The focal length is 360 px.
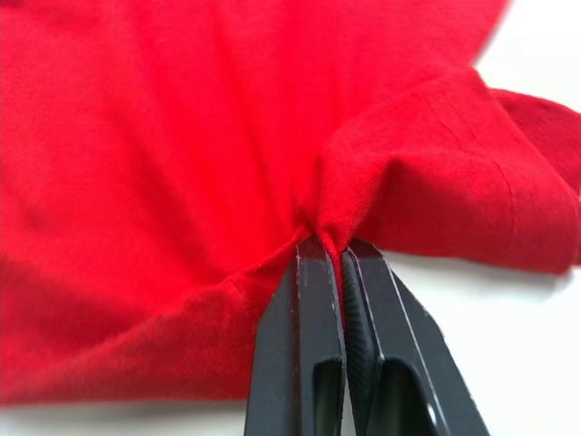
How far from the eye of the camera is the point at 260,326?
64 mm

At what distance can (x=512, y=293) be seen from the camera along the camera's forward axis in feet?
0.332

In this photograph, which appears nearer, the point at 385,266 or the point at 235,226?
the point at 385,266

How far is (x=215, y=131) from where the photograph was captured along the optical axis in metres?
0.119

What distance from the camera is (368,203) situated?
88mm

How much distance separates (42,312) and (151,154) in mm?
53

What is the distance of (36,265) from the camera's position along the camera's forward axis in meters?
0.097

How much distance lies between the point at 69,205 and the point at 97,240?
1.6 cm

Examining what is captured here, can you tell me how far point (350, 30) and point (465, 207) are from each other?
82 millimetres

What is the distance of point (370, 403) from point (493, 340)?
0.176ft

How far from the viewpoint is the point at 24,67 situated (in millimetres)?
135

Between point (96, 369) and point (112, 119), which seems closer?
point (96, 369)

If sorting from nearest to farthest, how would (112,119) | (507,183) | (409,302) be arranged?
(409,302) < (507,183) < (112,119)

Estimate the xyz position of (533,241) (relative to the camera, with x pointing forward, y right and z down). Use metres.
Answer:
(0.092, 0.064, 0.006)

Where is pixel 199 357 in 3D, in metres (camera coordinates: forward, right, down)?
(0.082, -0.021, 0.032)

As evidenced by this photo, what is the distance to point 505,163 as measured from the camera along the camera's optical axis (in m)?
0.099

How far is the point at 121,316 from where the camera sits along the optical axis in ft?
0.297

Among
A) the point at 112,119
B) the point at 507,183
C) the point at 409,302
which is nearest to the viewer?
the point at 409,302

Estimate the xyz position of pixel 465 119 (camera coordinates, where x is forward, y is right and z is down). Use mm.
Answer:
(112, 55, -31)

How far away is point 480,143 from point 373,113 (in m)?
0.033

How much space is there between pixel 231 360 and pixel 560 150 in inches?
4.49

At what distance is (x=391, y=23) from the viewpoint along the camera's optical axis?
0.136 metres

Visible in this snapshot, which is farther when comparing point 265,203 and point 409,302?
point 265,203
